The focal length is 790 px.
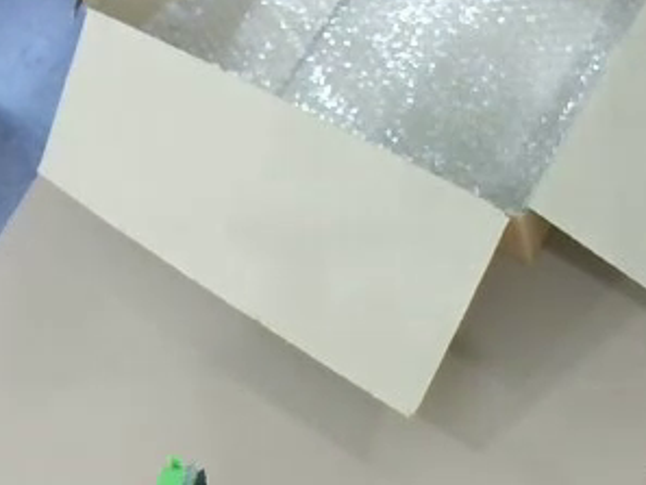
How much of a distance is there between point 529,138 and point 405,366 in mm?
180

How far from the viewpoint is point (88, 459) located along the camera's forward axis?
547 millimetres

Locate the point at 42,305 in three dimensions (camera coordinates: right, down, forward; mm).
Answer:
(-223, 49, 599)

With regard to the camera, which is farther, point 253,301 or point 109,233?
point 109,233

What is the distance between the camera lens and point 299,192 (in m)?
0.462

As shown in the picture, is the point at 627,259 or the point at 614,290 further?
the point at 614,290

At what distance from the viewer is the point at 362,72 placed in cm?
56.2

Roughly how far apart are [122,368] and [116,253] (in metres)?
0.089

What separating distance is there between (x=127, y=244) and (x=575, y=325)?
0.332 meters

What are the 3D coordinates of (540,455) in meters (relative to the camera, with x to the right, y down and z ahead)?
(0.131, 0.130, 0.455)

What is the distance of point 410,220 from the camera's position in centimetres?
42.8

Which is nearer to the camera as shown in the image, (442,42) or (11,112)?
(442,42)

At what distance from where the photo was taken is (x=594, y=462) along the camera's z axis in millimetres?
444

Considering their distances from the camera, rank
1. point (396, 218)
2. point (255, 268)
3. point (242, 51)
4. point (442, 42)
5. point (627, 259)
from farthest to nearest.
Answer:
1. point (242, 51)
2. point (442, 42)
3. point (255, 268)
4. point (396, 218)
5. point (627, 259)

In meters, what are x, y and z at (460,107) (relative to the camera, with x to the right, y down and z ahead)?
(0.093, -0.093, 0.529)

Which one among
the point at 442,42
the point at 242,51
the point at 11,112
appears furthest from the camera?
the point at 11,112

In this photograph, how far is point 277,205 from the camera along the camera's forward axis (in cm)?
47.0

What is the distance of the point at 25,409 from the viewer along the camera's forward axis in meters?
0.576

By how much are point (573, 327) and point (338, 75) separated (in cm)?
24.7

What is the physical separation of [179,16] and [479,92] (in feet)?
0.841

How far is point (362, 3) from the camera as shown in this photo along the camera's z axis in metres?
0.581

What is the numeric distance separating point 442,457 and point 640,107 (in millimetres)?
241

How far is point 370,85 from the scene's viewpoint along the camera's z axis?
1.826ft
